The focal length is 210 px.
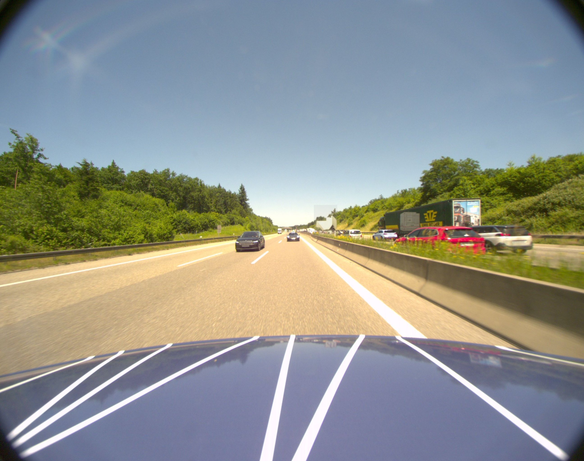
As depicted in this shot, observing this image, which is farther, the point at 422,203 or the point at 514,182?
the point at 422,203

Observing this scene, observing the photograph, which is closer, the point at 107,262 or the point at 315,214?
the point at 107,262

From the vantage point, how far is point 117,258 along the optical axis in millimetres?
14779

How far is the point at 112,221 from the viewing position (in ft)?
71.8

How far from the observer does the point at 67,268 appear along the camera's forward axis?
35.7 ft

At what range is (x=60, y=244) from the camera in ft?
48.1

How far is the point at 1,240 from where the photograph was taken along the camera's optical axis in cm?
1232

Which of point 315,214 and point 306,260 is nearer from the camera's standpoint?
point 306,260

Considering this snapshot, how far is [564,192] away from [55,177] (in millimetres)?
86096

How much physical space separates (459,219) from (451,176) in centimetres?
3752

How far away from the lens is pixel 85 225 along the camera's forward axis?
17.7m

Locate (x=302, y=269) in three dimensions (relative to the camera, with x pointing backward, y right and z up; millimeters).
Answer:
(-8705, 406, -1556)

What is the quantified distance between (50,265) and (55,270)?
133cm

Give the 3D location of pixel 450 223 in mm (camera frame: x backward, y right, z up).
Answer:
(-18849, 14439, 828)

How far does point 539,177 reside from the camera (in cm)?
2584

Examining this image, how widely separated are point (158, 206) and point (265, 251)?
217 ft

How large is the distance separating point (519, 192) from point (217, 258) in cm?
3943

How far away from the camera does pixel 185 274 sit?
8356 mm

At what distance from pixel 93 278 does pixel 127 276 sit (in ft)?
3.81

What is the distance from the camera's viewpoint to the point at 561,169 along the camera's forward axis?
2459 centimetres

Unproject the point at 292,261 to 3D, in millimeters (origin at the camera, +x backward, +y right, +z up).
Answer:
(-10746, -32, -1517)

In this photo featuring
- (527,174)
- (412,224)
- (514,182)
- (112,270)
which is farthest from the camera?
(514,182)

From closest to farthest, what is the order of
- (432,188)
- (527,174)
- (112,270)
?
(112,270)
(527,174)
(432,188)
